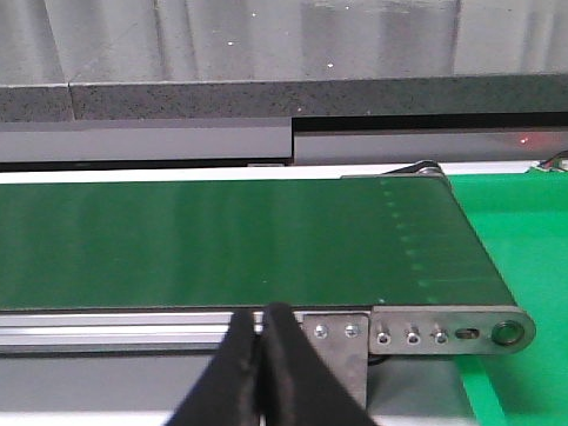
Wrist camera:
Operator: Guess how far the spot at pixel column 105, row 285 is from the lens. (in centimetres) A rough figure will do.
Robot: Close to 31 centimetres.
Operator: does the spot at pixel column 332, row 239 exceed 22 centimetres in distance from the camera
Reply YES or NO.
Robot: YES
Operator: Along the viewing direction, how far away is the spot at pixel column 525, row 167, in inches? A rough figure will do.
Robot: Roughly 24 inches from the viewpoint.
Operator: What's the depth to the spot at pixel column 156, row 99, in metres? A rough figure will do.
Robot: Looks like 0.57 metres.
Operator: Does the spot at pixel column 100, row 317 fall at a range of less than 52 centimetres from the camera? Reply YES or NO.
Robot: YES
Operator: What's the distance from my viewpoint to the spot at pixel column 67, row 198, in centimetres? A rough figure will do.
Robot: Roughly 40 centimetres.
